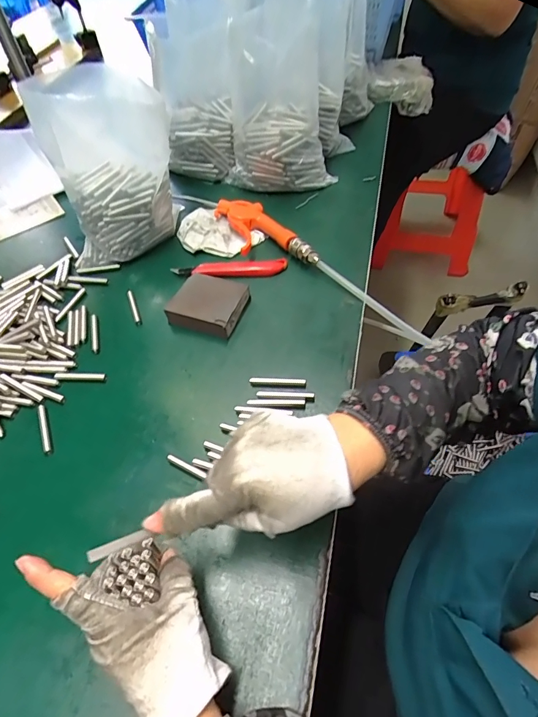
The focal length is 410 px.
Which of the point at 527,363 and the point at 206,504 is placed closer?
the point at 206,504

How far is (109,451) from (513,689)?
0.35 meters

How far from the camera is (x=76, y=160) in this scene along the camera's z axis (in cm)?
47.9

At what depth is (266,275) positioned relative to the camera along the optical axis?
536 millimetres

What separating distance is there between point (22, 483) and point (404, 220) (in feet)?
6.30

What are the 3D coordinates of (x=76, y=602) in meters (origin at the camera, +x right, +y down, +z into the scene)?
(-0.118, 0.150, 0.250)

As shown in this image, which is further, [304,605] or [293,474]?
[304,605]

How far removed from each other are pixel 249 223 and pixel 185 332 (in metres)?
0.20

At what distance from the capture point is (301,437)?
0.27 meters

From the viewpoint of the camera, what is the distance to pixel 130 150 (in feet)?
1.62

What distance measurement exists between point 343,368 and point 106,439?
10.10 inches

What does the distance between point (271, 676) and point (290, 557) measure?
0.253ft

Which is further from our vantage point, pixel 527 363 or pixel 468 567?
pixel 527 363

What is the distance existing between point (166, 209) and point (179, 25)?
28.2cm

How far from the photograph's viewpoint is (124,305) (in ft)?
1.71

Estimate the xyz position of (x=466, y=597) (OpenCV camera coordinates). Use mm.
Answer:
(112, 136, 231)

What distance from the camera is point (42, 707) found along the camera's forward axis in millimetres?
284

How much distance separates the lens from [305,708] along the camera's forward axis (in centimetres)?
27.2

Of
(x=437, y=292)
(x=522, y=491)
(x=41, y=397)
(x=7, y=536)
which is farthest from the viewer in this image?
(x=437, y=292)

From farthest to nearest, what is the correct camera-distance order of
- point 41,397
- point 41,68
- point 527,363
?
point 41,68
point 41,397
point 527,363

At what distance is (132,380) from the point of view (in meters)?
0.45

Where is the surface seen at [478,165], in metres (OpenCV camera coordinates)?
(0.717, -0.661, 1.387)

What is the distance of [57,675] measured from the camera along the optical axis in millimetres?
292
